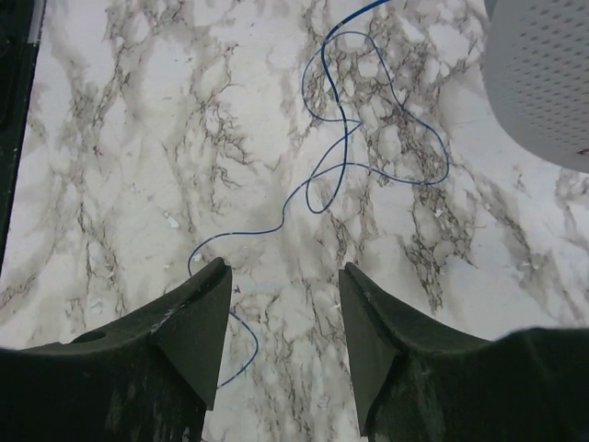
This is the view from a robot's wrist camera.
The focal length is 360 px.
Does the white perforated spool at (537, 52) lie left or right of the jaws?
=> Pretty sure it's right.
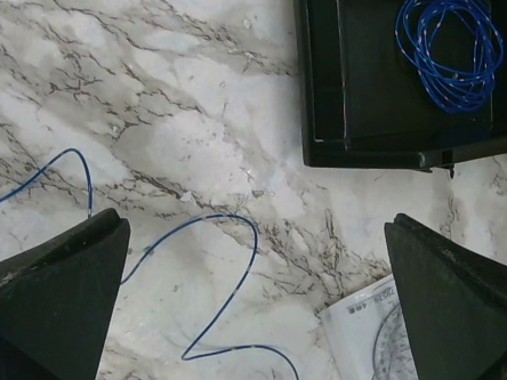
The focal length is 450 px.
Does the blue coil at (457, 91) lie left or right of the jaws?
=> Pretty sure it's right.
